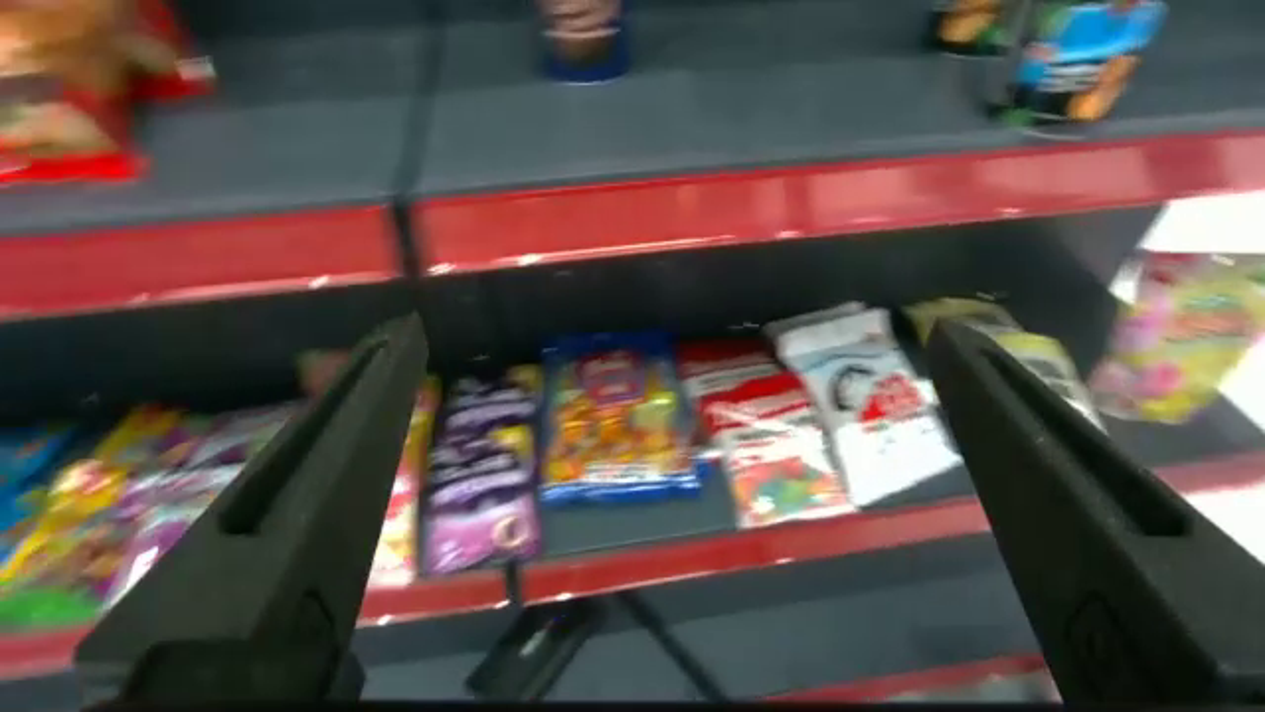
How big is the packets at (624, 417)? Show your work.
Physical span: about 17.2 cm
Edge pixels: (541, 422), (697, 413)
Span in the image = sqrt((697 - 541)^2 + (422 - 413)^2) = 156 px
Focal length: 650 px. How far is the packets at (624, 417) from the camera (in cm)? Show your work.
Distance = focal length * physical span / span in the image = 650 * 17.2 / 156 = 71.7 cm
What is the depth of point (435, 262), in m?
0.36
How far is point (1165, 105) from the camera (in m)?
0.40
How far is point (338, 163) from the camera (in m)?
0.38
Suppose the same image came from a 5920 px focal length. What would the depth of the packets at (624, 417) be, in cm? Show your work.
Distance = focal length * physical span / span in the image = 5920 * 17.2 / 156 = 652.7 cm
